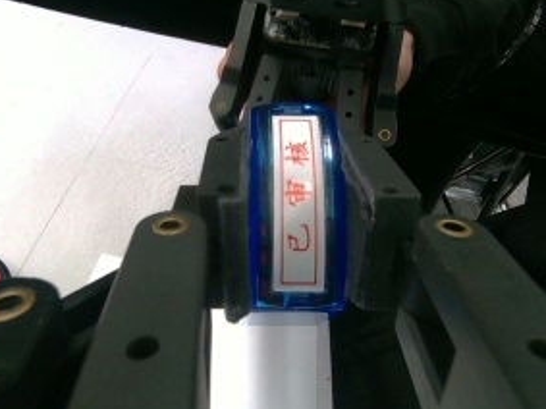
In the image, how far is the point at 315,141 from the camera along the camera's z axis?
0.367ft

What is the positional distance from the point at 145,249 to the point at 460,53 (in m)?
0.294

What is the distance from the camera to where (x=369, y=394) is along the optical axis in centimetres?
25.0

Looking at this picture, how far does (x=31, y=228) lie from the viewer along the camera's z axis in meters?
0.277

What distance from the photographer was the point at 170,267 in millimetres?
69

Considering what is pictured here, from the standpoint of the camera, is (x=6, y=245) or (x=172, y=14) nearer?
(x=6, y=245)

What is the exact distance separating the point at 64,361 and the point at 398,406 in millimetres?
234

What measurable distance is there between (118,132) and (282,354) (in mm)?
239

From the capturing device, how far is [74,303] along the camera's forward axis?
75mm

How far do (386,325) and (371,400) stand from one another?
0.055 meters

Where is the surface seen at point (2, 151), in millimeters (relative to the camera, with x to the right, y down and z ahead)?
(-212, -42, 321)

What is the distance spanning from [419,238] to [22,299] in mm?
69

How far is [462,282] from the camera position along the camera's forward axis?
6.6cm

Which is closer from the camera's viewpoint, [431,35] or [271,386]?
[271,386]

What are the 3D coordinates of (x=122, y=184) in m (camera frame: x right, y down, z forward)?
(-0.118, -0.016, 0.325)

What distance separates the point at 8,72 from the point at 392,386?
42.9cm

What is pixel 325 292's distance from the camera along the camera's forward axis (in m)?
0.105

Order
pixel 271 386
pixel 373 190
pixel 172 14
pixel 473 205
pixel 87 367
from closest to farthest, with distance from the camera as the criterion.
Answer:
1. pixel 87 367
2. pixel 373 190
3. pixel 271 386
4. pixel 172 14
5. pixel 473 205

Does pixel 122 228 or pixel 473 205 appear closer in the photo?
pixel 122 228

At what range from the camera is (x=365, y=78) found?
191mm

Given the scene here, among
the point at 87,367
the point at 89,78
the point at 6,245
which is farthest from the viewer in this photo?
the point at 89,78

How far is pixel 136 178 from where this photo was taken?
0.332 meters

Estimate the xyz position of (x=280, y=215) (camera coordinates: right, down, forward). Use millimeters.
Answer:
(2, 3, 105)
